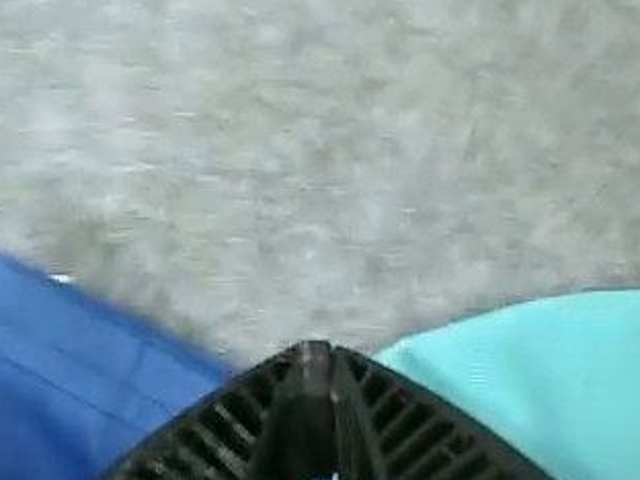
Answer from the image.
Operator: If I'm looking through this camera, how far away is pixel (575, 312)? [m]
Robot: I'd say 0.217 meters.
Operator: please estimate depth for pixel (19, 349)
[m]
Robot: 0.210 meters from the camera.
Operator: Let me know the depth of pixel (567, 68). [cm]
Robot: Maybe 22.0 centimeters.
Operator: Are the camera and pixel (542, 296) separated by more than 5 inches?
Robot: yes
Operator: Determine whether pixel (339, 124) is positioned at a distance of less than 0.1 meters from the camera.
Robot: no
